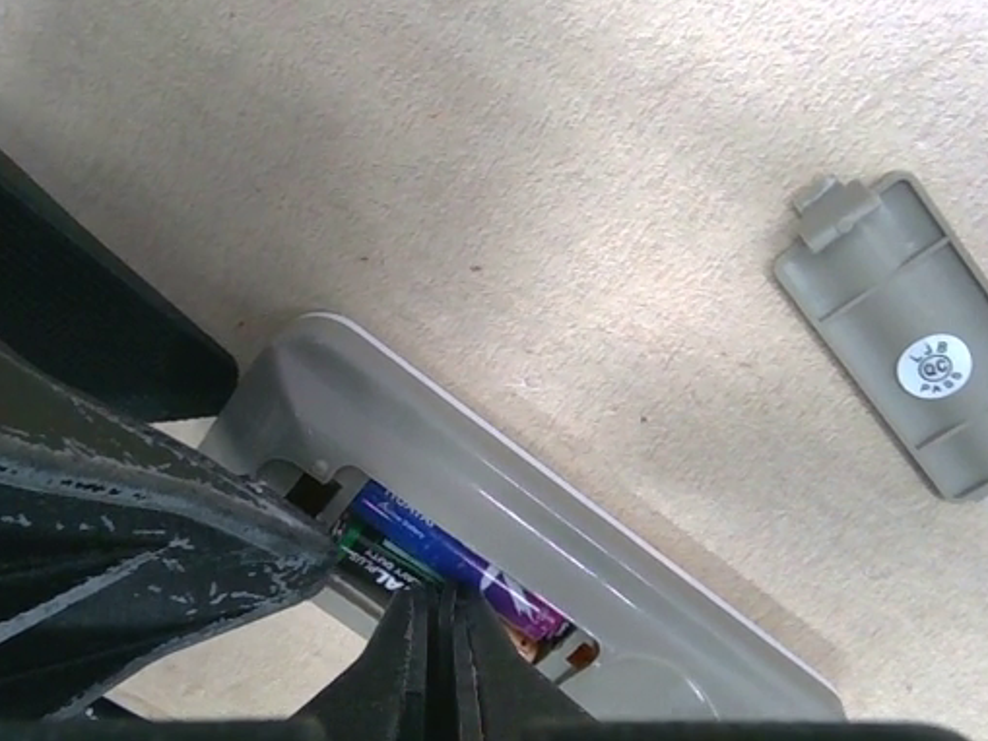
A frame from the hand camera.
Input: If this photo were rotated 360 degrees, which side would the grey battery cover located at (x=888, y=288) be on, left or right?
Output: right
Input: Rotating the image by a half turn, which half holds the grey battery cover located at (x=888, y=288), left or right?
Output: left
